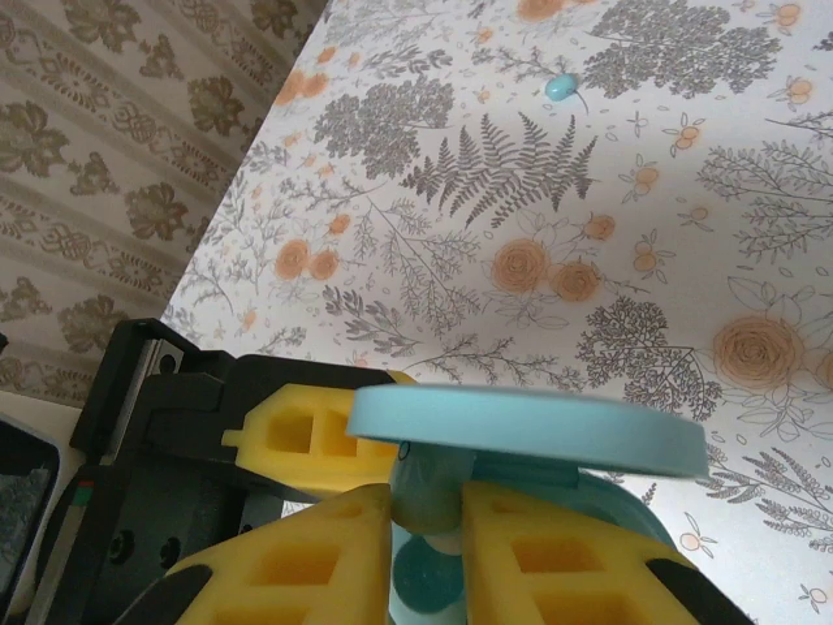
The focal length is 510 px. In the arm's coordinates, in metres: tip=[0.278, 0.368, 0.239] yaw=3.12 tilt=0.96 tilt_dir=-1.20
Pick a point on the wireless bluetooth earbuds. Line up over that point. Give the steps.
Wireless bluetooth earbuds: pixel (440, 479)
Going straight down, the gripper lands at: (426, 505)
Error right in the picture ≈ 0.006 m
Error up in the picture ≈ 0.004 m
Picture right, in the arm's axes = (cos(yaw), sin(yaw)) = (cos(3.12), sin(3.12)) = (-1.000, 0.022)
Picture up, in the arm's axes = (-sin(yaw), cos(yaw)) = (-0.022, -1.000)
Move = error right × picture right + error up × picture up = 0.006 × (-1.000, 0.022) + 0.004 × (-0.022, -1.000) = (-0.006, -0.004) m
Goal = tip + move = (0.278, 0.368) + (-0.006, -0.004) = (0.272, 0.364) m
Distance to move = √((-0.006)² + (-0.004)²) = 0.007 m
Lined up before the move (within 0.02 m)? 0.007 < 0.02, so yes
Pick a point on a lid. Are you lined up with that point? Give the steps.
Lid: pixel (521, 427)
Going straight down, the gripper lands at: (426, 505)
Error right in the picture ≈ 0.027 m
Error up in the picture ≈ 0.008 m
Picture right, in the arm's axes = (cos(yaw), sin(yaw)) = (cos(3.12), sin(3.12)) = (-1.000, 0.022)
Picture up, in the arm's axes = (-sin(yaw), cos(yaw)) = (-0.022, -1.000)
Move = error right × picture right + error up × picture up = 0.027 × (-1.000, 0.022) + 0.008 × (-0.022, -1.000) = (-0.027, -0.007) m
Goal = tip + move = (0.278, 0.368) + (-0.027, -0.007) = (0.251, 0.361) m
Distance to move = √((-0.027)² + (-0.007)²) = 0.028 m
Lined up (within 0.02 m)? 0.028 ≥ 0.02, so no
